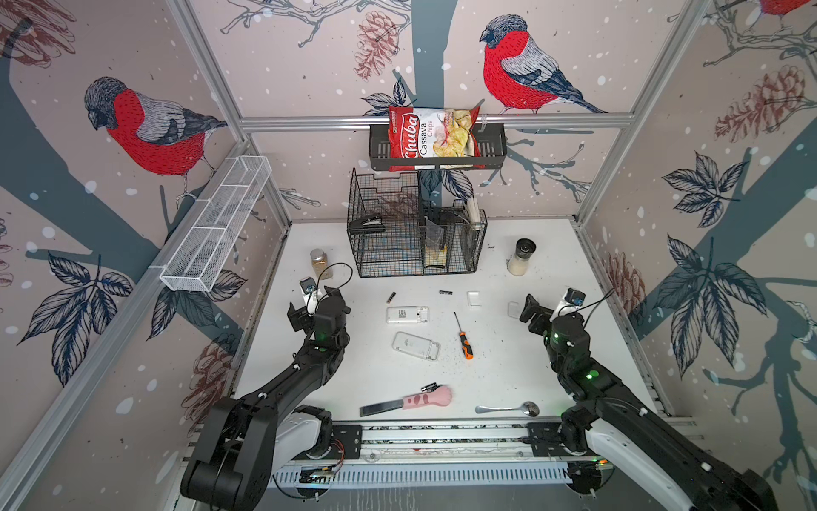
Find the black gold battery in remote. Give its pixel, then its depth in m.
(431, 387), 0.822 m
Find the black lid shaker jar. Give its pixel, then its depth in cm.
(524, 248), 99.2 cm
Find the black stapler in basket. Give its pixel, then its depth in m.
(367, 225), 0.911 m
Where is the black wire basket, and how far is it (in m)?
(388, 231), 0.887 m
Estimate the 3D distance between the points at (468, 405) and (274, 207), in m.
0.97
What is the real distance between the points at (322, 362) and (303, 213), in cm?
78.1
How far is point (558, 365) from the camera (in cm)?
65.4
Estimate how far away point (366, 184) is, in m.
1.06
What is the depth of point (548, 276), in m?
1.06
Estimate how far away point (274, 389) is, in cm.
49.4
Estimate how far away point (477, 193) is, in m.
1.20
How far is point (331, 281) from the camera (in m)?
1.06
